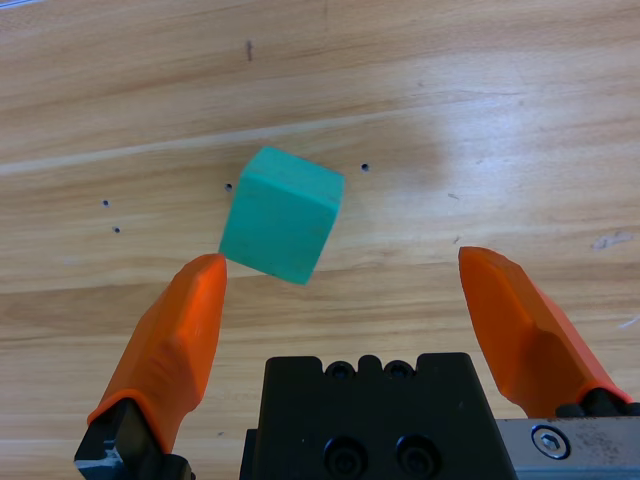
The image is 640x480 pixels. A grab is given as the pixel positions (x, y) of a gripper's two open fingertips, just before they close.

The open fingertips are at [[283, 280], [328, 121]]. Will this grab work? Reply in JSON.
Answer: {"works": true}

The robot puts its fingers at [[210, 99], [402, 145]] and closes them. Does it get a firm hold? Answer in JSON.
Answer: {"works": false, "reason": "slips"}

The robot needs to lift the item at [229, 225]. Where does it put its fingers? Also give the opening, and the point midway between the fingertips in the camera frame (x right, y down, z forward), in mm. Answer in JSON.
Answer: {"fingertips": [[225, 179], [351, 229]], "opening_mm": 63, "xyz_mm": [-14, -18, 184]}

